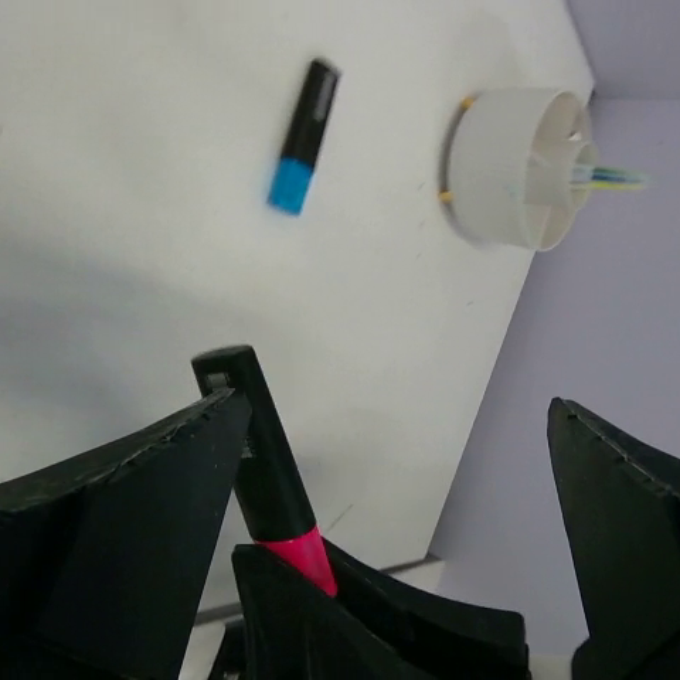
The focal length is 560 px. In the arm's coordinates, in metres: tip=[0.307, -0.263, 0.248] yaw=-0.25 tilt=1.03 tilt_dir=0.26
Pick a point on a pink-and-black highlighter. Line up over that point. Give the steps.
Pink-and-black highlighter: pixel (279, 517)
Spot straight below the gripper: (13, 258)
Error right in the image ~ -0.002 m
Error up in the image ~ -0.066 m
Image right, in the arm's axes = (cos(yaw), sin(yaw)) = (cos(-0.25), sin(-0.25)) = (0.969, -0.247)
Image up, in the arm's axes = (-sin(yaw), cos(yaw)) = (0.247, 0.969)
Move = error right * image right + error up * image up = -0.002 * (0.969, -0.247) + (-0.066) * (0.247, 0.969) = (-0.018, -0.063) m
Goal = tip + move = (0.307, -0.263) + (-0.018, -0.063) = (0.289, -0.326) m
Length of the move = sqrt((-0.018)**2 + (-0.063)**2) = 0.066 m
Already lined up (within 0.02 m)? 0.066 >= 0.02, so no
